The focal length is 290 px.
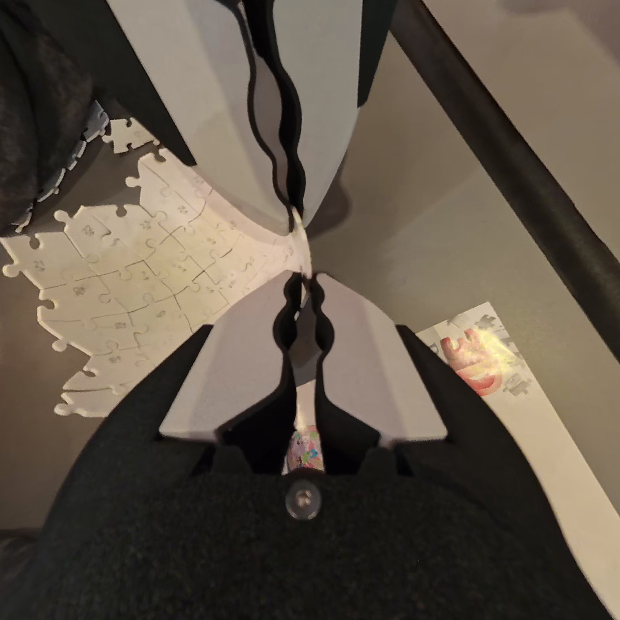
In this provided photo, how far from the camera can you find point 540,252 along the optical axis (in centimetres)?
14.7

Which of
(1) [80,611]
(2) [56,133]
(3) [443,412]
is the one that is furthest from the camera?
(2) [56,133]

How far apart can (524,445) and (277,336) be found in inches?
5.51

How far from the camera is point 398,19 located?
172 mm

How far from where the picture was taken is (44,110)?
0.196 m

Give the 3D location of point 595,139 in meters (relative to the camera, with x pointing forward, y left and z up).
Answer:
(0.142, -0.142, 0.086)

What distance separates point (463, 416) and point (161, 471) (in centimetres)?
6.6

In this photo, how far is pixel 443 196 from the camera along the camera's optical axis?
16.1 cm

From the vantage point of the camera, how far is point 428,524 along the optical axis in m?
0.048

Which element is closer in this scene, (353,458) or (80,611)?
(80,611)

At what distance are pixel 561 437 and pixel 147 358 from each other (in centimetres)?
21.3

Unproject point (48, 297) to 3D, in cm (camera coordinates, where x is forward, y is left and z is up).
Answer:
(14.0, 12.8, 0.7)

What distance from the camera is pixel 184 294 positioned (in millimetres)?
179

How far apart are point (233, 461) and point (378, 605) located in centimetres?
3.2

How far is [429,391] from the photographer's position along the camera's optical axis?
0.074m

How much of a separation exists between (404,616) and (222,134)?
11.3 centimetres

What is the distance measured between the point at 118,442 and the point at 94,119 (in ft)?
0.950

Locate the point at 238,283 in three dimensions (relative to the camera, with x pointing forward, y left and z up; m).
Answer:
(0.180, 0.045, 0.018)

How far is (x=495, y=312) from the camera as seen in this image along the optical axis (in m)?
0.151

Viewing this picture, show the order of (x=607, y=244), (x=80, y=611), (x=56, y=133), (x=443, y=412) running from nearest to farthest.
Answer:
(x=80, y=611)
(x=443, y=412)
(x=607, y=244)
(x=56, y=133)

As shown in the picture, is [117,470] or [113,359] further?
[113,359]

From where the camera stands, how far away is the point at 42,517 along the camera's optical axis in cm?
22.7

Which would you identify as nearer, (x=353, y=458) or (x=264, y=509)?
(x=264, y=509)
